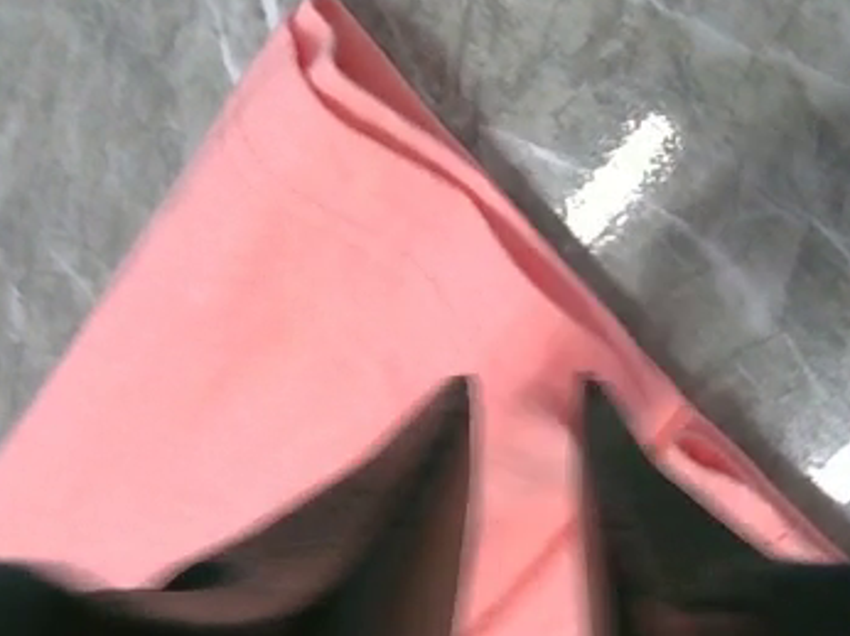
(1) How far sideways must you move the gripper to be aligned with the pink cloth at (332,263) (m)?
Solution: 0.043m left.
(2) How much more must the gripper move forward for its fingers to be level with the pink cloth (m)?
Solution: Approximately 0.054m.
